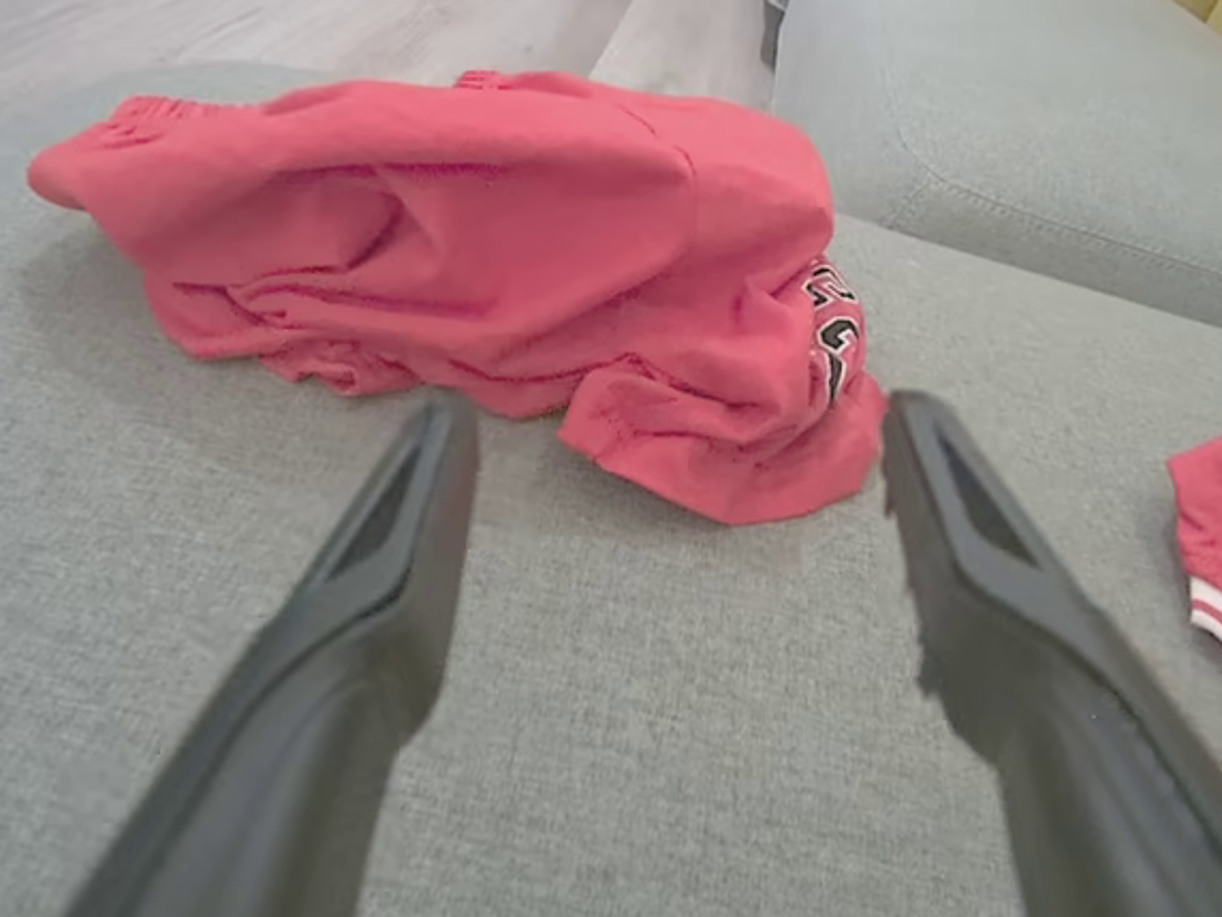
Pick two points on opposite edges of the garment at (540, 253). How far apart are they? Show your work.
Real size ≈ 23.6 cm
Endpoints: (108, 118), (864, 355)
Size in pixels = √((864 − 108)² + (355 − 118)²) = 792 px
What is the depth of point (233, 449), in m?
0.25
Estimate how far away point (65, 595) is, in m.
0.21
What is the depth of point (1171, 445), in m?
0.36
